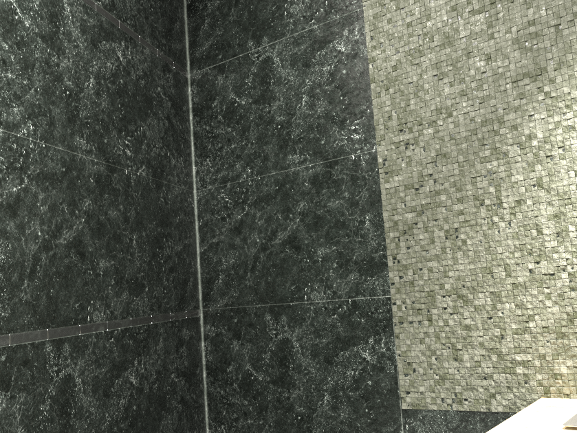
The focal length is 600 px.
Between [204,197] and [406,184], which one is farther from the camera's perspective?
[204,197]

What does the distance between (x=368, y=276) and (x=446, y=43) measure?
0.89 meters

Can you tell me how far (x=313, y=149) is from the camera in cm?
245

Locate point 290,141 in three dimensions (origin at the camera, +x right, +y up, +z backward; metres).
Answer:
(0.01, 0.31, -2.53)

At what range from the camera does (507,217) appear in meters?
1.87

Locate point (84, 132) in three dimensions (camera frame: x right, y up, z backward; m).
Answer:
(-0.66, 0.28, -2.14)

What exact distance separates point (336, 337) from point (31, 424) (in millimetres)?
1038

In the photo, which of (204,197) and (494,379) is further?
(204,197)

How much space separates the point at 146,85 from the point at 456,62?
1278 millimetres

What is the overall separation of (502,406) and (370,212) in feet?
2.73

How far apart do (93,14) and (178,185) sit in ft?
2.60

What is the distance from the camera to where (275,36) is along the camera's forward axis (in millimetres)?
2619

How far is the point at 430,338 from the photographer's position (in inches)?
80.5

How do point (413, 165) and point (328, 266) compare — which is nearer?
point (413, 165)

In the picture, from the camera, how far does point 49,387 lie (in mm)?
1850

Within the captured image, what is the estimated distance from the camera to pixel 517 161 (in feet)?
6.09

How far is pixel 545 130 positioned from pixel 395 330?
876 millimetres

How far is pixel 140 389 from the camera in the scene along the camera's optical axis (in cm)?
231

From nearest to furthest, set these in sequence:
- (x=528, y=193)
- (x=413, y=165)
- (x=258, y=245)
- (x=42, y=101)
(x=528, y=193) → (x=42, y=101) → (x=413, y=165) → (x=258, y=245)

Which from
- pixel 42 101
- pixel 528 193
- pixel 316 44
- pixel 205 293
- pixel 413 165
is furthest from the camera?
pixel 205 293

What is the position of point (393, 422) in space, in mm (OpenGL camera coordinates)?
(375, -744, -2138)

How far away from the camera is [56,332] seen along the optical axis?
1900 millimetres

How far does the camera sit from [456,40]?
2.02 m
